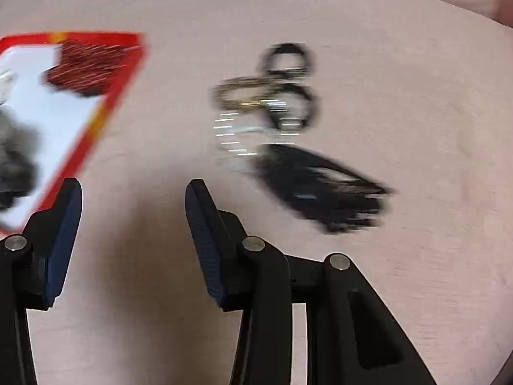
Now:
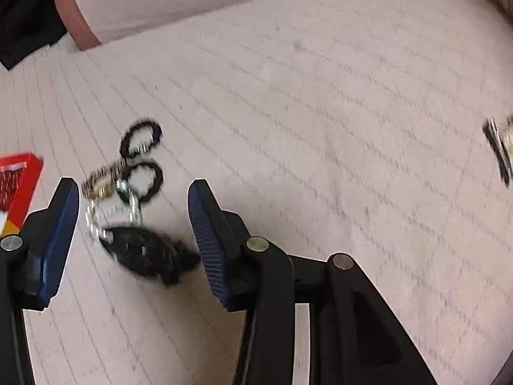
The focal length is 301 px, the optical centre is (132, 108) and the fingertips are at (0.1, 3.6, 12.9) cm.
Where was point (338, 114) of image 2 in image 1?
[467, 117]
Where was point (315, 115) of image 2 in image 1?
[447, 108]
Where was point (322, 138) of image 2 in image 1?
[454, 131]
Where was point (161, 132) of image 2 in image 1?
[314, 64]
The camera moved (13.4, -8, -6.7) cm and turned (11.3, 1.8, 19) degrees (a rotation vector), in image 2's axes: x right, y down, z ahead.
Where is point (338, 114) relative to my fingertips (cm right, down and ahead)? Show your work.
Same point in image 1: (467, 117)
Lens distortion: too large to triangulate
Depth by eye ≈ 24.4 cm
Right of the camera ≈ 20.1 cm
Down from the camera ≈ 0.5 cm
From the fingertips = (right, down, depth) - fingertips = (20.1, 0.5, 24.4) - (0.1, 3.6, 12.9) = (20.0, -3.1, 11.5) cm
Would the fingertips close on that exact spot? no
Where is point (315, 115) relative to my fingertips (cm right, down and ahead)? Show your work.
Same point in image 1: (447, 108)
Lens distortion: too large to triangulate
Depth by eye ≈ 26.1 cm
Right of the camera ≈ 18.3 cm
Down from the camera ≈ 0.7 cm
From the fingertips = (right, down, depth) - fingertips = (18.3, 0.7, 26.1) - (0.1, 3.6, 12.9) = (18.2, -2.9, 13.2) cm
Would the fingertips close on that exact spot? no
